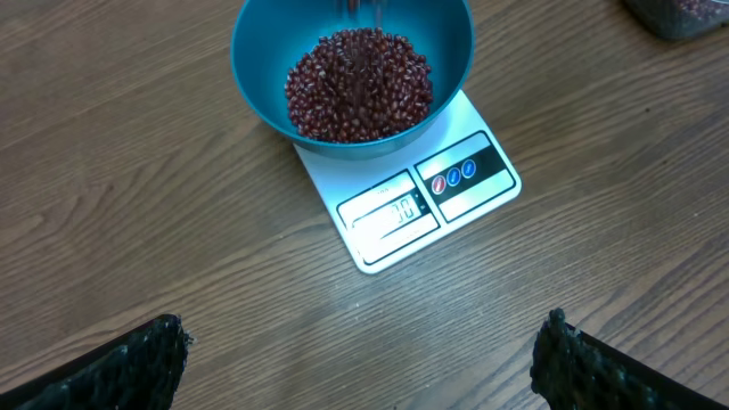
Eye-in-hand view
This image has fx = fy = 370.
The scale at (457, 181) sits 230 mm from the gripper's fingertips.
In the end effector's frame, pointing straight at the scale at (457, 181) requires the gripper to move down.
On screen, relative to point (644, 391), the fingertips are higher.
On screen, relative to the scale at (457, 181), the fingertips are lower.
